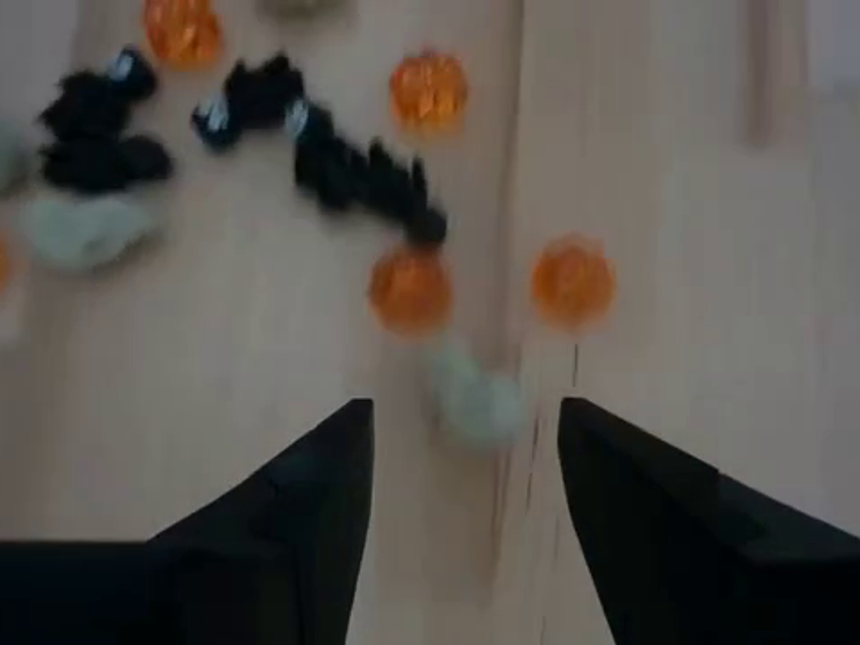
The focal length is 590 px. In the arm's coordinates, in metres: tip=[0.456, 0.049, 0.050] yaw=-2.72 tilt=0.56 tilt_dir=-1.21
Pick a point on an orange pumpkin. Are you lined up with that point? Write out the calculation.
Orange pumpkin: at (181, 43)
Spot straight below the gripper: (434, 432)
Gap right in the picture ~ -0.075 m
Gap up in the picture ~ 0.112 m
Picture right, in the arm's axes = (cos(yaw), sin(yaw)) = (cos(-2.72), sin(-2.72)) = (-0.912, -0.409)
Picture up, in the arm's axes = (-sin(yaw), cos(yaw)) = (0.409, -0.912)
Move = gap right * picture right + gap up * picture up = -0.075 * (-0.912, -0.409) + 0.112 * (0.409, -0.912) = (0.114, -0.071) m
Goal = tip + move = (0.456, 0.049) + (0.114, -0.071) = (0.570, -0.022) m
Length of the move = sqrt(0.114**2 + (-0.071)**2) = 0.134 m
Lined up (within 0.02 m)? 0.134 >= 0.02, so no
